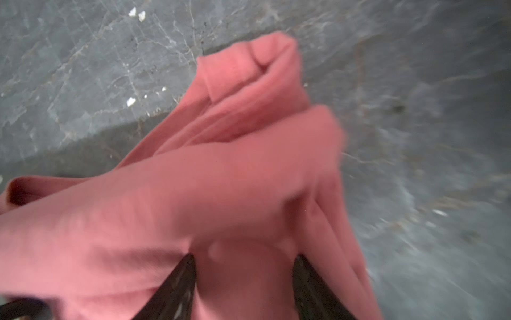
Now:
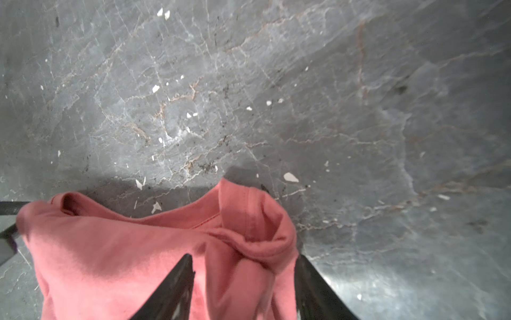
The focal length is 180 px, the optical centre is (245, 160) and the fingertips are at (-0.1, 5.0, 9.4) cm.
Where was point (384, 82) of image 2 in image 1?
[383, 101]
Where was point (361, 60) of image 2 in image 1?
[360, 78]
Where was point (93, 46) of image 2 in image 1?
[43, 47]
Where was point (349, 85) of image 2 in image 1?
[349, 103]
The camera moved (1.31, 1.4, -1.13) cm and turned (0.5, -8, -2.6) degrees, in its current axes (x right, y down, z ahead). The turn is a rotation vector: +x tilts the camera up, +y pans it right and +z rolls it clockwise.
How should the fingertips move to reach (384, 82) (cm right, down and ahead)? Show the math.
Match in image 1: (383, 101)
Lens distortion: small
Corrected for the turn = (383, 101) rotated by (-0.5, 8, 2.6) degrees = (431, 103)
Parallax in x = 431 - 384 = 47 px
Pixels from centre = 431 - 245 = 186 px
Depth = (focal length * move right - pixels from centre * move ahead) / parallax = (180 * 1.31 - 186 * (-1.13)) / 47 = (235.8 - (-210.18)) / 47 = 445.98 / 47 = 9.5 cm
Right of the camera ≈ 7.4 cm
Down from the camera ≈ -3.9 cm
Offset = (right, down, depth) - fingertips = (7.4, -3.9, 9.5) - (-0.1, 5.0, 9.4) = (7.5, -8.9, 0.1) cm
Between the fingers? no
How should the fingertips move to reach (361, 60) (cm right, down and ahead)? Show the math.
Match in image 1: (360, 78)
Lens distortion: small
Corrected for the turn = (360, 78) rotated by (-0.5, 8, 2.6) degrees = (403, 77)
Parallax in x = 403 - 361 = 42 px
Pixels from centre = 403 - 245 = 158 px
Depth = (focal length * move right - pixels from centre * move ahead) / parallax = (180 * 1.31 - 158 * (-1.13)) / 42 = (235.8 - (-178.54)) / 42 = 414.34 / 42 = 9.9 cm
Right of the camera ≈ 6.4 cm
Down from the camera ≈ -5.1 cm
Offset = (right, down, depth) - fingertips = (6.4, -5.1, 9.9) - (-0.1, 5.0, 9.4) = (6.5, -10.1, 0.5) cm
Between the fingers? no
